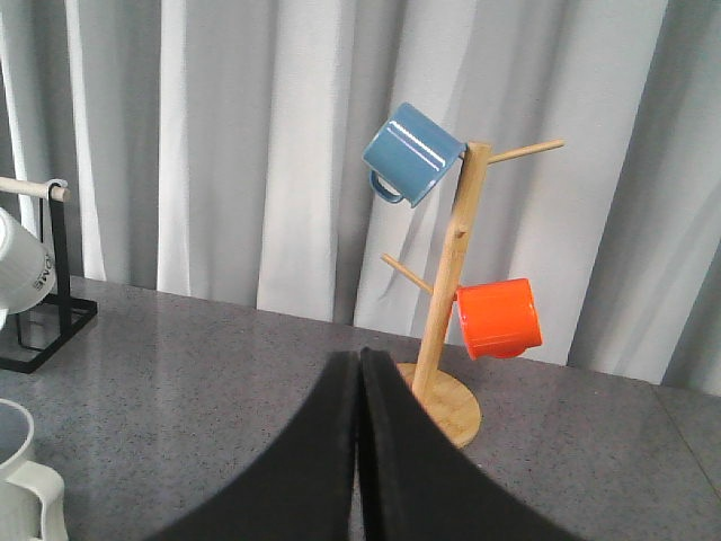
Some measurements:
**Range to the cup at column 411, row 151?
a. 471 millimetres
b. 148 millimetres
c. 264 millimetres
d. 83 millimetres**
a. 471 millimetres

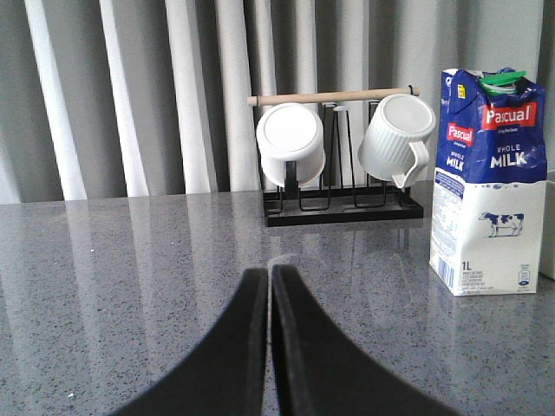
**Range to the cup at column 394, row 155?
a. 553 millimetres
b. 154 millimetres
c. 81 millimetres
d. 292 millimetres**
a. 553 millimetres

